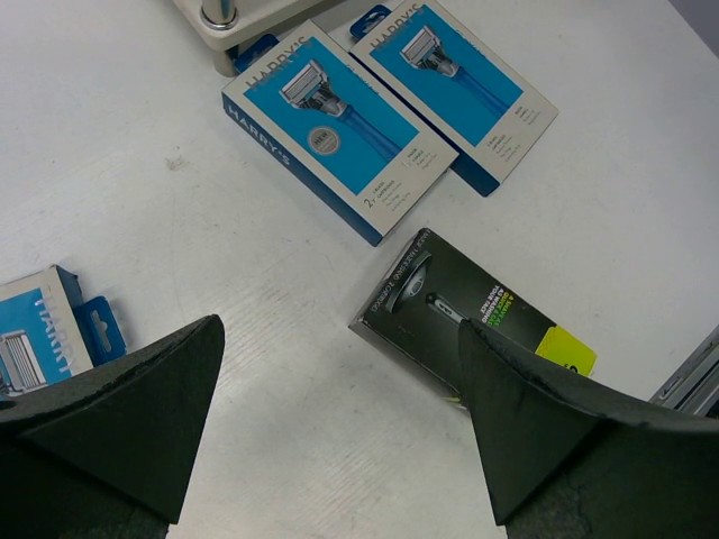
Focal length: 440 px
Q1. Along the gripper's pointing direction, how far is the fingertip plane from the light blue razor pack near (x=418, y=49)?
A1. About 35.5 centimeters, forward only.

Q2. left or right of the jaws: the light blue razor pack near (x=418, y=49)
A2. Should be right.

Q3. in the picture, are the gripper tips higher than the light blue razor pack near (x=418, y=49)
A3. No.

